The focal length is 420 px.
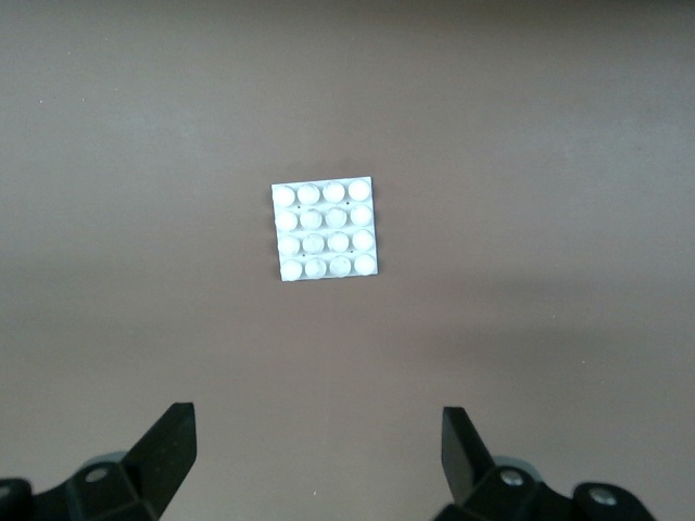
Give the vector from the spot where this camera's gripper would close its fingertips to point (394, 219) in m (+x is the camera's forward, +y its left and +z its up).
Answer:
(0.386, -0.069, 0.115)

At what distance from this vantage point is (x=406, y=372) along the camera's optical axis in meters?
0.580

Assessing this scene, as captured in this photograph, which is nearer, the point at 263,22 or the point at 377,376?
the point at 263,22

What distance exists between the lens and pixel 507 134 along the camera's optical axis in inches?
20.83

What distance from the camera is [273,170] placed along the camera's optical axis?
544 mm

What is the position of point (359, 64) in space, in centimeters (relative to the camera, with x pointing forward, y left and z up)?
(52.0, -1.2, 24.6)

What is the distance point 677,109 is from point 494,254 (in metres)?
0.285

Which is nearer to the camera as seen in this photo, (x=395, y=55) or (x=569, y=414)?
(x=395, y=55)

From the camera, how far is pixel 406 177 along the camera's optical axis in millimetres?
541

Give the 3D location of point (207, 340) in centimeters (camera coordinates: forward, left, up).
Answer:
(58.0, 19.7, -10.8)

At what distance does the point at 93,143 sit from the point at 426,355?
1.713ft

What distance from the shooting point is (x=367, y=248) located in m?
0.542

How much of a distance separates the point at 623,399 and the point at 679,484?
154 millimetres

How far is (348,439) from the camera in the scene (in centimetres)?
59.8

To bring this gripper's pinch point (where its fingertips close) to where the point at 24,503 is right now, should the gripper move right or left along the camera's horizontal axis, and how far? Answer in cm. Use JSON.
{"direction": "left", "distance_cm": 7.1}

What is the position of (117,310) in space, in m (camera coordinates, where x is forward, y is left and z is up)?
(0.576, 0.321, -0.067)

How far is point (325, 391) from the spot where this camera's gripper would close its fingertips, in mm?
441

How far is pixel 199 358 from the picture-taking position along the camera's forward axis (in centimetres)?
58.4

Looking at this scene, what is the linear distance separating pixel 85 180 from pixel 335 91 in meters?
0.348

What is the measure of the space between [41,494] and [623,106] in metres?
0.643

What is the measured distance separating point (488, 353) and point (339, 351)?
203 mm

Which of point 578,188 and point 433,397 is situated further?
point 433,397

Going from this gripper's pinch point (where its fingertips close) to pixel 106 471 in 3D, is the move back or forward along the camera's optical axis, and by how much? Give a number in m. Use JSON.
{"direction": "back", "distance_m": 0.050}

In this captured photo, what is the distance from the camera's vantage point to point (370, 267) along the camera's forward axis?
547mm

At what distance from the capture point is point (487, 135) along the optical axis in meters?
0.530
